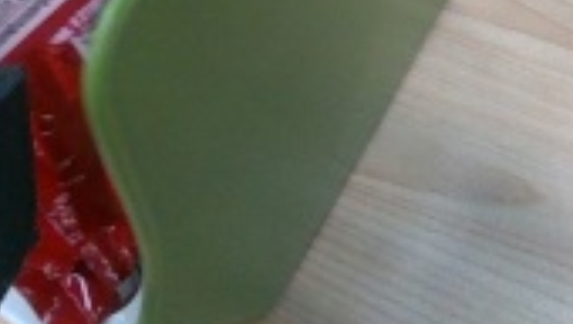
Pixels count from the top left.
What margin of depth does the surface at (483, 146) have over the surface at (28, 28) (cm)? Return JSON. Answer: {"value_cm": 7.9}
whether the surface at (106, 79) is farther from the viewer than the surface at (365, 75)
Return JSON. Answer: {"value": false}
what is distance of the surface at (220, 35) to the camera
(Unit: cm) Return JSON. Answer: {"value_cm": 10.0}
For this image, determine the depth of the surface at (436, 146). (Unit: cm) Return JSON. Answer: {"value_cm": 21.3}
